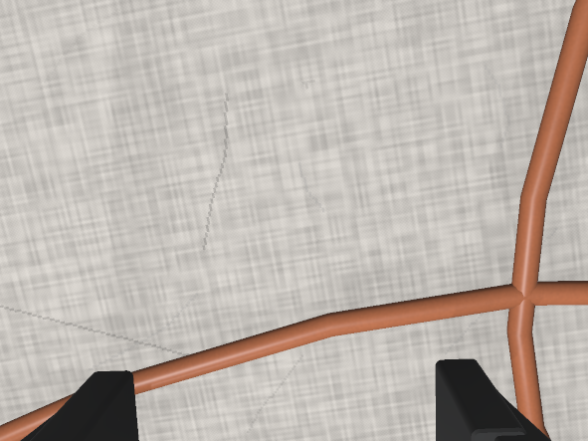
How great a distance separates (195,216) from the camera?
0.457ft

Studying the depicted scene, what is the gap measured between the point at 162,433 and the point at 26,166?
0.073 m

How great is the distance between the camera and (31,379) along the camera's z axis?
0.150m

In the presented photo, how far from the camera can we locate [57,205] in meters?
0.142

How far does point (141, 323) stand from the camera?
0.145 m

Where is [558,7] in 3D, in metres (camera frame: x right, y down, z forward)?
(0.056, -0.045, 0.125)

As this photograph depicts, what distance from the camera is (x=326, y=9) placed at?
129 mm

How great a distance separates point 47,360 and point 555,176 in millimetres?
128

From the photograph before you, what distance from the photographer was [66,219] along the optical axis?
0.142m

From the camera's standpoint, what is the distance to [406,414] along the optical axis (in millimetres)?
144

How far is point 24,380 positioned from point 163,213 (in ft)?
0.185

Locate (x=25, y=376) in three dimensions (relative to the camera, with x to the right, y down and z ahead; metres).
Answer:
(-0.067, 0.039, 0.150)

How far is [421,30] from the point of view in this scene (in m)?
0.128

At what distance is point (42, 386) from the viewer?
0.492 ft

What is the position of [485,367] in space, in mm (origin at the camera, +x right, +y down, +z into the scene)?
(45, 35, 140)
